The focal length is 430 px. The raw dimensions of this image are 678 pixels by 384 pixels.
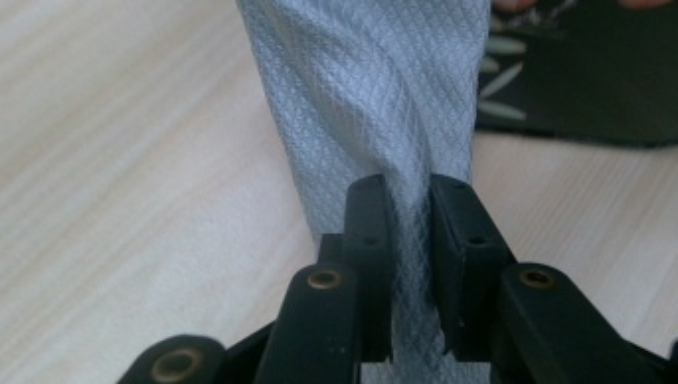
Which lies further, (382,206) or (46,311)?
(46,311)

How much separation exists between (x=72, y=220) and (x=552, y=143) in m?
0.187

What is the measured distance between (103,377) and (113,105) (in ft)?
0.318

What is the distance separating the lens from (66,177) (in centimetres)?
16.2

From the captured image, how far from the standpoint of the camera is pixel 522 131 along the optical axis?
0.173 m

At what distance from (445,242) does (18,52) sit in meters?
0.180

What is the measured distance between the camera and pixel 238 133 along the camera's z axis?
168mm

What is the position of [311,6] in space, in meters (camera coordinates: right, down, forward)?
(-0.006, -0.040, 0.092)

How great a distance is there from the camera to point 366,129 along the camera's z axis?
0.093 meters

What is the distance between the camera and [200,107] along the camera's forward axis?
0.170m

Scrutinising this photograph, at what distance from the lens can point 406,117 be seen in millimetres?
94

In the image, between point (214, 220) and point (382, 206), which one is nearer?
point (382, 206)

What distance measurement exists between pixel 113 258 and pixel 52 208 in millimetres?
29

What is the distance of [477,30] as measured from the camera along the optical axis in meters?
0.108

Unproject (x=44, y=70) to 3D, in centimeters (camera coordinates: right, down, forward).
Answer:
(-11.2, -4.7, 17.0)

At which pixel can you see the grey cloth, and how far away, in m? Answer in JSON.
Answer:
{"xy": [372, 66], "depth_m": 0.094}

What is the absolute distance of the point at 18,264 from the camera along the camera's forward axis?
15.5 centimetres

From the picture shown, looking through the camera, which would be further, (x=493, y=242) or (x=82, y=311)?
(x=82, y=311)
